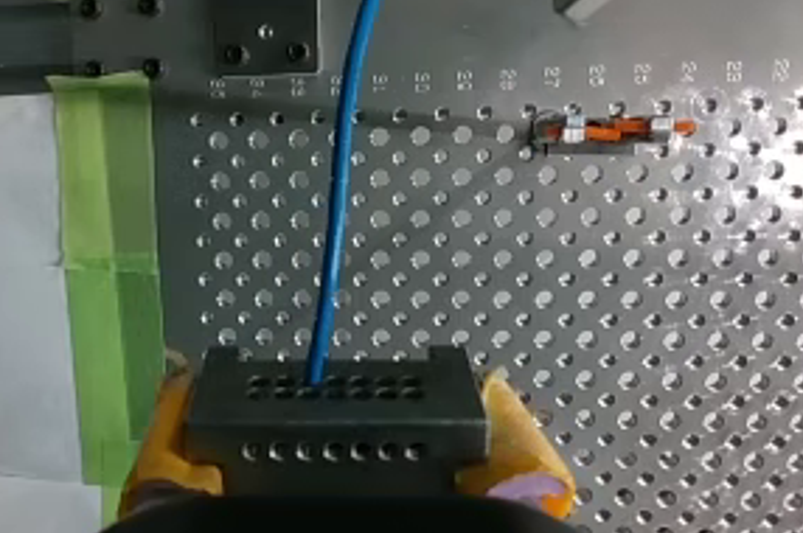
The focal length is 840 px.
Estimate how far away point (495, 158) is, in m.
0.41
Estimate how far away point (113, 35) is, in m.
0.42
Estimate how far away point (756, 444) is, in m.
0.41
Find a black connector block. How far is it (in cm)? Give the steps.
Location: (335, 396)
Edges: (186, 420), (484, 420)
Span in the image = 484 − 186 = 298 px
Physical span ≈ 4.2 cm
Depth = focal length × physical span / span in the image = 840 × 4.2 / 298 = 11.8 cm
